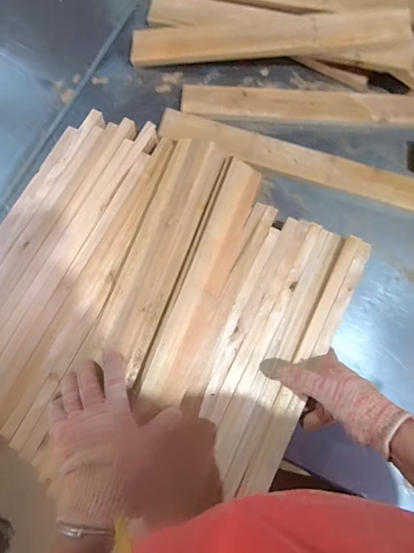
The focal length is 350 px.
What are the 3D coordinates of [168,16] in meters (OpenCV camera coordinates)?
(-0.076, -0.511, 0.672)

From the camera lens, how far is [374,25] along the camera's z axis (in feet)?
2.044

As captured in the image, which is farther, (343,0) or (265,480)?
(343,0)

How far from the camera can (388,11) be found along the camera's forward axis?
0.621m

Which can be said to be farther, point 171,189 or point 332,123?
point 332,123

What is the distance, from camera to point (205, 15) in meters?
0.665

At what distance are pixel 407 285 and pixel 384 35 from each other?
0.440m

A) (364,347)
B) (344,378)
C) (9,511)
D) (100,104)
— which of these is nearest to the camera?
(344,378)

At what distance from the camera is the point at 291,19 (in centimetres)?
63.5

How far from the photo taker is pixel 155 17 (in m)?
0.678

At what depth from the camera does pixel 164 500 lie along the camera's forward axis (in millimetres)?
453

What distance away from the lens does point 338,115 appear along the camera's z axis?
67.6 cm

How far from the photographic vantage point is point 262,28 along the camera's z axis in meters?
0.644

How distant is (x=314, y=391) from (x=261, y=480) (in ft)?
0.491

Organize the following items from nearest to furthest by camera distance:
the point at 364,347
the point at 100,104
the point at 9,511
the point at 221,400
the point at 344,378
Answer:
1. the point at 344,378
2. the point at 221,400
3. the point at 364,347
4. the point at 100,104
5. the point at 9,511

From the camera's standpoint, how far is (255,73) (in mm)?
702

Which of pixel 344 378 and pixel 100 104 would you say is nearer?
pixel 344 378

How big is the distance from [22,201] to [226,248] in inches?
13.10

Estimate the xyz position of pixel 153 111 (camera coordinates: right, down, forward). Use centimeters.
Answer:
(-10.4, -32.0, 66.4)

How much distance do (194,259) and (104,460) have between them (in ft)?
0.885

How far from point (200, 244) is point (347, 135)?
0.396 m

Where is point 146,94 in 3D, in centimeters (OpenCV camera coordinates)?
(-11.9, -35.4, 66.8)

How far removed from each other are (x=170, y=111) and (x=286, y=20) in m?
0.267
